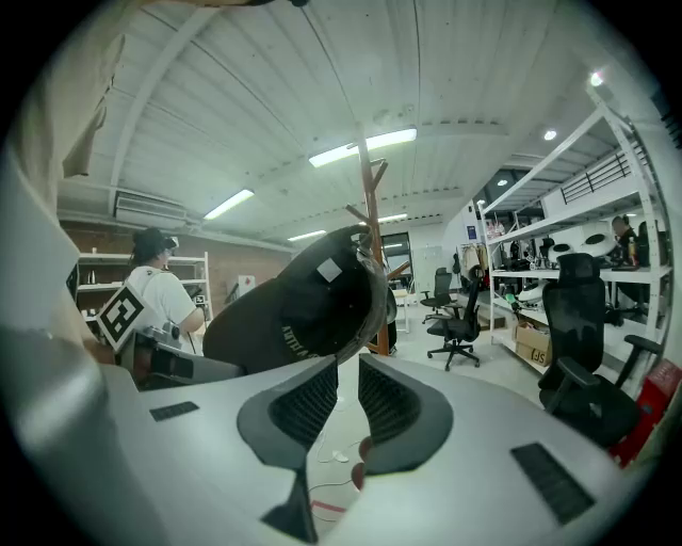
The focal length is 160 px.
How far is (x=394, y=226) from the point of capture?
5170 millimetres

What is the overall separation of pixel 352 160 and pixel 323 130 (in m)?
0.710

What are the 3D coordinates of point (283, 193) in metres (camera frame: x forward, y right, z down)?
(2.755, -1.176, -1.586)

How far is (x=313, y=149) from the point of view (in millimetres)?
1781

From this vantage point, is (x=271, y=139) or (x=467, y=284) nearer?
(x=271, y=139)

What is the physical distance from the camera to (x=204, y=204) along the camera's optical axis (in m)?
2.390

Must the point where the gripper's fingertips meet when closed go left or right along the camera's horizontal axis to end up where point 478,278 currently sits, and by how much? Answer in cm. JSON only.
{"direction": "right", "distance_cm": 140.5}

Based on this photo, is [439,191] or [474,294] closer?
[474,294]

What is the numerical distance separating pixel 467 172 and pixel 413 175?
1.069 m

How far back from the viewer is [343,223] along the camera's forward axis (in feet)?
15.607

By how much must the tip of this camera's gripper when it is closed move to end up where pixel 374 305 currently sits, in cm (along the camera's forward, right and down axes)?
(5.2, 3.6, -2.4)

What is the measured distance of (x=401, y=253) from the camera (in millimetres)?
5210

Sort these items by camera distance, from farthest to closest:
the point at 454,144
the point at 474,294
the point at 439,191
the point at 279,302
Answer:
the point at 439,191 → the point at 454,144 → the point at 474,294 → the point at 279,302

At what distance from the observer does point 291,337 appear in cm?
19.8

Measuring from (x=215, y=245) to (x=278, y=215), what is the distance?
183.6 centimetres

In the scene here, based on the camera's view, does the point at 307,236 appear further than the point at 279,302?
Yes

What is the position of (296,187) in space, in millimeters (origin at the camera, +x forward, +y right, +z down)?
(2622, -885, -1620)

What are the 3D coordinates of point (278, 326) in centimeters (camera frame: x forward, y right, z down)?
(19.1, -8.5, 6.4)

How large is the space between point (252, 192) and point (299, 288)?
2.462 metres

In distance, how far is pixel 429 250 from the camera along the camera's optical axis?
4647 millimetres

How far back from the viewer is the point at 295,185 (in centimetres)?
255.4

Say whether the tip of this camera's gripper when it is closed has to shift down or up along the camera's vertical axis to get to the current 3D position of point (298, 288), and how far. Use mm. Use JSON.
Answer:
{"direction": "up", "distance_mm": 37}

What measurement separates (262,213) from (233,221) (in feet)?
2.837

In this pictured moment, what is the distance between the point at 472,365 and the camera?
1.459 m

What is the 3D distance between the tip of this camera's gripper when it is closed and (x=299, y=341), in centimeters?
11.4

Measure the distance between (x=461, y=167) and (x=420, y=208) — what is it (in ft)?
6.031

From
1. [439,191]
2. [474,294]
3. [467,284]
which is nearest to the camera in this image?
[474,294]
